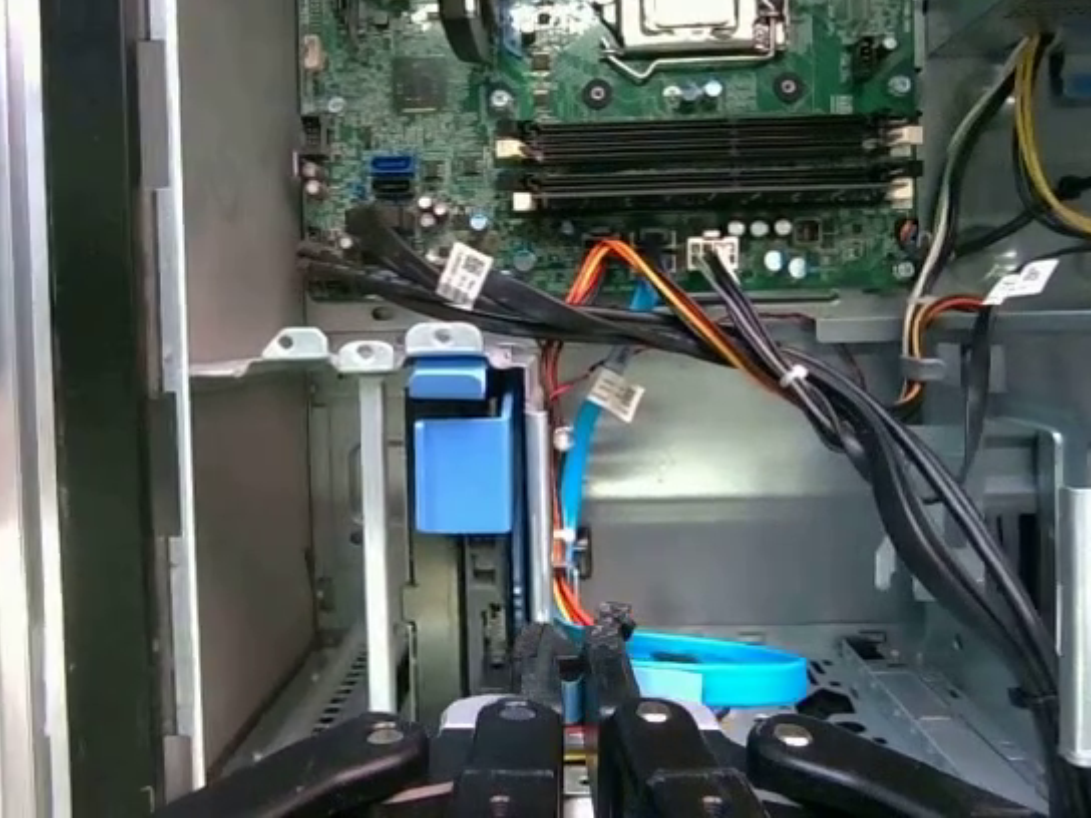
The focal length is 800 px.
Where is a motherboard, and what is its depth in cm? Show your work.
Pixel: (564, 51)
Edge pixels: (301, 75), (915, 75)
Apparent span = 915 − 301 = 614 px
Real span ≈ 24.4 cm
Distance = focal length × real span ÷ apparent span = 800 × 24.4 ÷ 614 = 31.8 cm
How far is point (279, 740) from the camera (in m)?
0.236
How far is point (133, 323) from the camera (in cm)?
16.5
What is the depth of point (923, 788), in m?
0.099
